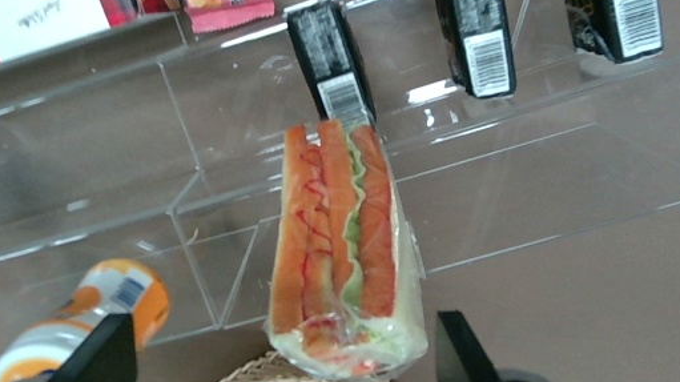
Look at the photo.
Give the two-axis move, ignoring depth, that centers the gripper on the sandwich at x=338, y=240.
=> right: 1.6 centimetres and up: 0.9 centimetres
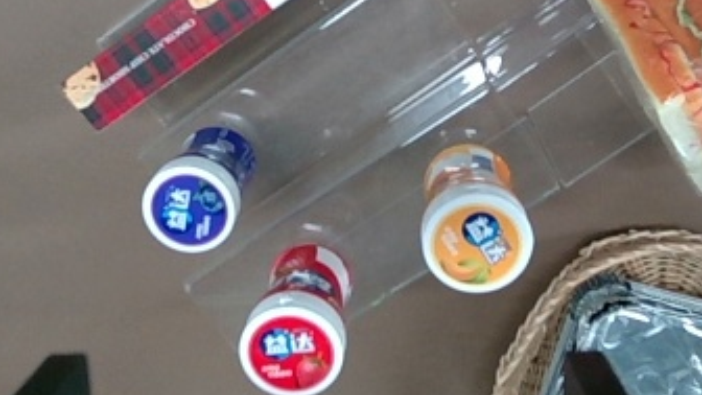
Give the two-axis move, ignoring depth, that centers the gripper on the sandwich at x=680, y=61.
=> right: 14.2 centimetres and up: 3.6 centimetres
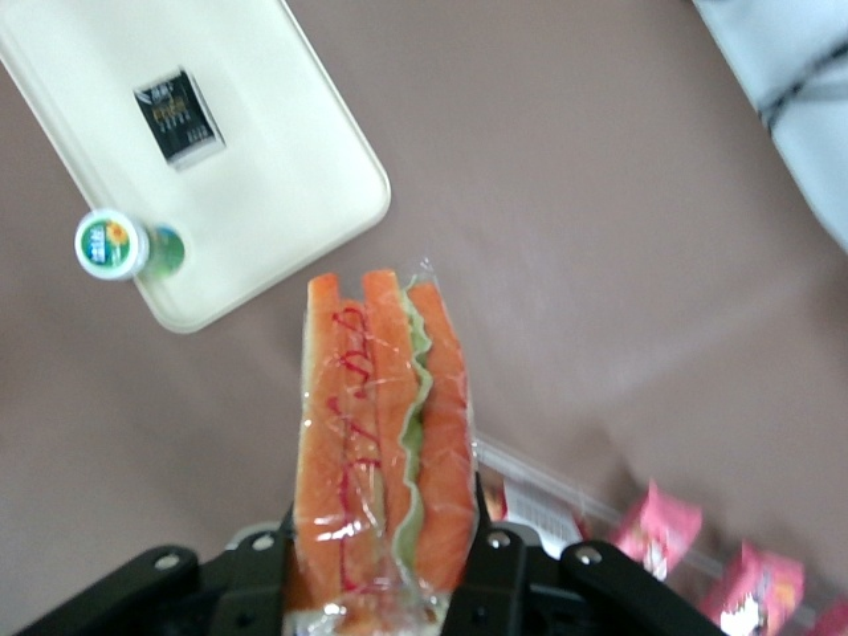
Give the two-axis move, ignoring depth, that centers the gripper on the sandwich at x=382, y=451.
=> left: 0.1 centimetres and up: 2.6 centimetres
